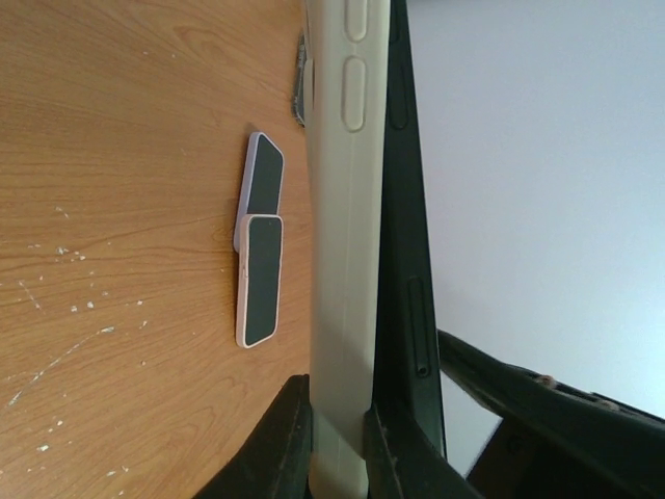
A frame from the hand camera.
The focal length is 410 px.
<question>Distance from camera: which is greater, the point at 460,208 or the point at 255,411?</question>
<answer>the point at 460,208</answer>
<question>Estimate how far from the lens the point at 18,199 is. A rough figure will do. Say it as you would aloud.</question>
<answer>twenty-four centimetres</answer>
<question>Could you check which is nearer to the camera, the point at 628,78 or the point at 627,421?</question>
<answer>the point at 627,421</answer>
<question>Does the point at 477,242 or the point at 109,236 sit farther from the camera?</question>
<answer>the point at 477,242</answer>
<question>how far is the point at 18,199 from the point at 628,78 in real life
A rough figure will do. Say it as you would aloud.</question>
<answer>seventy-five centimetres</answer>
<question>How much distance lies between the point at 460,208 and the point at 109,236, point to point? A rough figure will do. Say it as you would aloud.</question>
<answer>fifty-five centimetres</answer>
